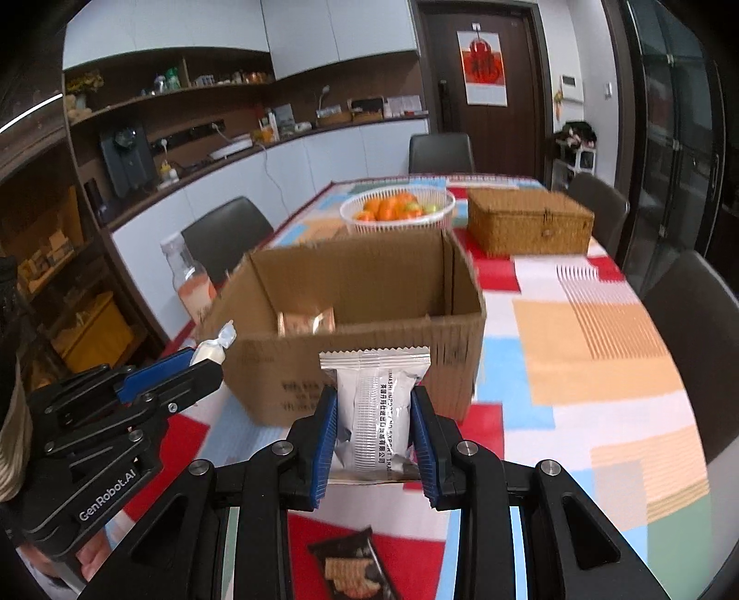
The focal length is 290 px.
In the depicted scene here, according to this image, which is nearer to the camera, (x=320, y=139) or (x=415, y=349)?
(x=415, y=349)

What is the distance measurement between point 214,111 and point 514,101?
224.1cm

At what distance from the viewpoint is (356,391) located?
0.368ft

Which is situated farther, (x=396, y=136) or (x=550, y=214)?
(x=396, y=136)

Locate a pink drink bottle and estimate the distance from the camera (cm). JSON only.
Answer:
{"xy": [189, 277], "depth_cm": 37.1}

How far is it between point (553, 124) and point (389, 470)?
2.472 meters

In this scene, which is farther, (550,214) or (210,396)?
(550,214)

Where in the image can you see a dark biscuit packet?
[351, 567]

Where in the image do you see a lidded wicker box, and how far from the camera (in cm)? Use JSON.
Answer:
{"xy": [526, 222], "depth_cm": 45.1}

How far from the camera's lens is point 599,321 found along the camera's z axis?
339 mm

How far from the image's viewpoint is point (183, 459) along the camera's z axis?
272 mm

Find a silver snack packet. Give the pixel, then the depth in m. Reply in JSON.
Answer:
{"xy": [374, 406], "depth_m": 0.108}

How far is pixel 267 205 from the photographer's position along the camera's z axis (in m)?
1.467

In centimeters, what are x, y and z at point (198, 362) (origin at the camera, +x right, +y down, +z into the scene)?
(-9.3, 2.4, 12.9)

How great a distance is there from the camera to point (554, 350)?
32.1 cm

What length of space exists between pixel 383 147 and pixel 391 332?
192.8 cm

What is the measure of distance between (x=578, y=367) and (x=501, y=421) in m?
0.137

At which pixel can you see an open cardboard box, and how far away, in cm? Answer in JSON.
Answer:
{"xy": [360, 333], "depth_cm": 18.5}

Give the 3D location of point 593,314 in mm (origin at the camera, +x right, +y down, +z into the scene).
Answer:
(346, -6, 352)

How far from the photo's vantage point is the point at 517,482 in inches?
2.61

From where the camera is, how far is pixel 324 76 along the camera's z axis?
1595 millimetres

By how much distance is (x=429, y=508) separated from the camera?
0.702 ft
